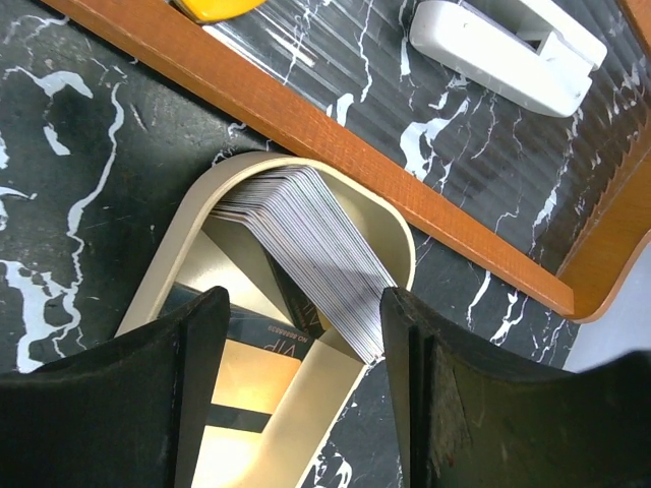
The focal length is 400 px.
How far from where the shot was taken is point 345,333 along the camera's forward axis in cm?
15.8

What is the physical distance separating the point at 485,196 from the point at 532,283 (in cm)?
6.5

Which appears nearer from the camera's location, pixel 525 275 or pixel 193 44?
pixel 193 44

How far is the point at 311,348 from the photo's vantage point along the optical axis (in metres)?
0.215

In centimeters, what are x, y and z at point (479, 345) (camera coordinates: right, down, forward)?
(3.1, 1.9, 8.0)

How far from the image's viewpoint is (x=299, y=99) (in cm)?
15.8

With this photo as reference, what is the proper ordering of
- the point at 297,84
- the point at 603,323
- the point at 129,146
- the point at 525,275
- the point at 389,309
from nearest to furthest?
the point at 389,309 → the point at 129,146 → the point at 297,84 → the point at 525,275 → the point at 603,323

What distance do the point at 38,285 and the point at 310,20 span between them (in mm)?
154

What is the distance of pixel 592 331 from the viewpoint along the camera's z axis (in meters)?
0.369

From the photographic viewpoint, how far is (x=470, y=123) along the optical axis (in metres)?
0.224

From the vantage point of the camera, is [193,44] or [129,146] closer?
[193,44]

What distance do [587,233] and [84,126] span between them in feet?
1.076

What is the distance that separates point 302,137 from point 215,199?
0.140ft

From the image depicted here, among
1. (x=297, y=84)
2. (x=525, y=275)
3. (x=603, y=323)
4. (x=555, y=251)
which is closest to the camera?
(x=297, y=84)

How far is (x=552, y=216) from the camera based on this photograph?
28.4cm

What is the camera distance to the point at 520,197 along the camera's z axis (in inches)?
10.32

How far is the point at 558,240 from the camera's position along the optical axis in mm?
296

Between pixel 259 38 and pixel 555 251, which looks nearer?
pixel 259 38

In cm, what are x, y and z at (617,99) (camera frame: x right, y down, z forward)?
(20.1, -10.3, 27.3)

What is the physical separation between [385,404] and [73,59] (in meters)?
0.250

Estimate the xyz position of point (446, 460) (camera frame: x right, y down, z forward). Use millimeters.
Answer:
(23, 41, 77)

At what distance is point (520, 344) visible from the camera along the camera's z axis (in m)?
0.318

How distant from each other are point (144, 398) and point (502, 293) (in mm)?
270
